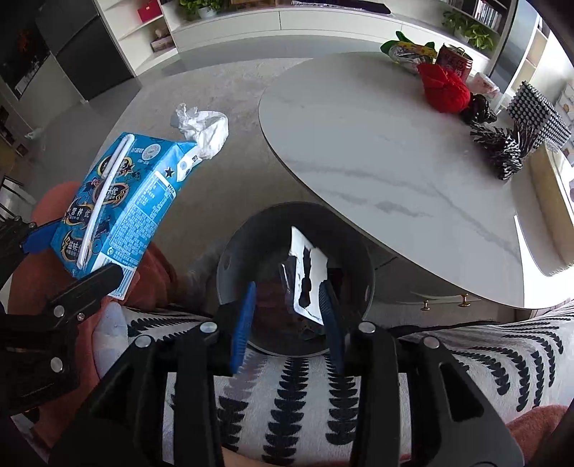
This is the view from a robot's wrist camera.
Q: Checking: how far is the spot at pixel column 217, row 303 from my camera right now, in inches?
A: ~21.5in
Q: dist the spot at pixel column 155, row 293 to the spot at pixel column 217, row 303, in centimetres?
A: ~24.2cm
